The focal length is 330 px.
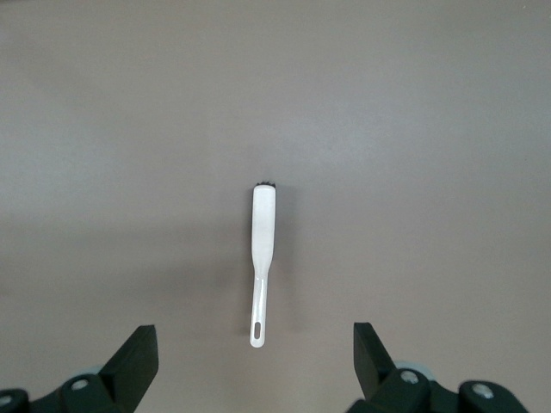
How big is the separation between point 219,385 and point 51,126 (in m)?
0.593

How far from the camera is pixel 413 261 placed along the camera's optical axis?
626 millimetres

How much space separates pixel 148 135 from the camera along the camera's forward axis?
2.021 ft

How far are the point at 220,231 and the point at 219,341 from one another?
216 mm

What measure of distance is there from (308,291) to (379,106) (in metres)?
0.367

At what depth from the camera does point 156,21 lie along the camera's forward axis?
59.7 centimetres

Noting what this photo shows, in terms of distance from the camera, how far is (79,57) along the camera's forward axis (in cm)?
60.6

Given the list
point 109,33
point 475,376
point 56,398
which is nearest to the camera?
point 56,398

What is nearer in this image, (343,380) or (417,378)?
(417,378)

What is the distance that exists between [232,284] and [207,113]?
1.063 ft

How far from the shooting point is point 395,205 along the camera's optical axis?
61.8cm

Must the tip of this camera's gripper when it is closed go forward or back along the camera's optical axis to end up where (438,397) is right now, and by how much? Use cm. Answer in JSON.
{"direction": "back", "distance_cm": 6.1}

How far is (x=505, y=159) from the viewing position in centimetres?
60.6

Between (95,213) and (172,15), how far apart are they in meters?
0.392

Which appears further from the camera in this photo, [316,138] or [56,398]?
[316,138]

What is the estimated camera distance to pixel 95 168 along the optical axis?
2.046 ft

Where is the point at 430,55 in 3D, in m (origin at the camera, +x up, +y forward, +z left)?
(0.274, 0.593, -0.275)

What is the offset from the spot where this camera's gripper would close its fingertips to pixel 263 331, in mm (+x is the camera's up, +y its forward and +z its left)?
(-154, 409, 14)

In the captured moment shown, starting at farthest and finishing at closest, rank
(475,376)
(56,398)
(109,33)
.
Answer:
1. (475,376)
2. (109,33)
3. (56,398)

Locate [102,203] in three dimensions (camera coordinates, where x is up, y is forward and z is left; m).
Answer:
(0.008, 0.629, 0.332)

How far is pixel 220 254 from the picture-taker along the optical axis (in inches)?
24.93

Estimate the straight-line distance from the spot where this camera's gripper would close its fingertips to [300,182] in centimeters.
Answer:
46.9

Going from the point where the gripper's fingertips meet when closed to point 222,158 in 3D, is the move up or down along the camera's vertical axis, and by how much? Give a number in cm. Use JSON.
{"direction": "up", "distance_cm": 15.1}

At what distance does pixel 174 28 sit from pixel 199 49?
58 millimetres

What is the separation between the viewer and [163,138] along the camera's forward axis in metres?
0.616

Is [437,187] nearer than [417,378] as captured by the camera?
No

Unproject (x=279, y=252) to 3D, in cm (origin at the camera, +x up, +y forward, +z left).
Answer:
(-8.4, 63.0, -0.3)
